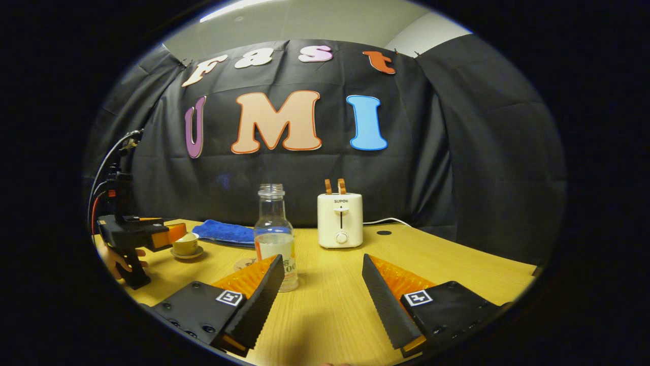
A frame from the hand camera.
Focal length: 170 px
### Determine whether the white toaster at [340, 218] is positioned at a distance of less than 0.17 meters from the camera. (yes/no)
no

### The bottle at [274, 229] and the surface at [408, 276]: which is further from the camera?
Of the bottle at [274, 229] and the surface at [408, 276], the camera is farther from the bottle at [274, 229].

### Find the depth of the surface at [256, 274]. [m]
Relative to the camera, the surface at [256, 274] sits at a depth of 0.099 meters.

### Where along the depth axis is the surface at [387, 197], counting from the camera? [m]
In camera coordinates, the surface at [387, 197] has a depth of 0.676 meters.

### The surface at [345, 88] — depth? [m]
From the look of it, the surface at [345, 88] is 0.647 meters from the camera.

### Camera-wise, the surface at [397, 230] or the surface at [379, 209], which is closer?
Between the surface at [397, 230] and the surface at [379, 209], the one more in the foreground is the surface at [397, 230].

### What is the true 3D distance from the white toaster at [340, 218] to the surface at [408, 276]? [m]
The 3D distance between the white toaster at [340, 218] and the surface at [408, 276] comes to 0.341 meters.

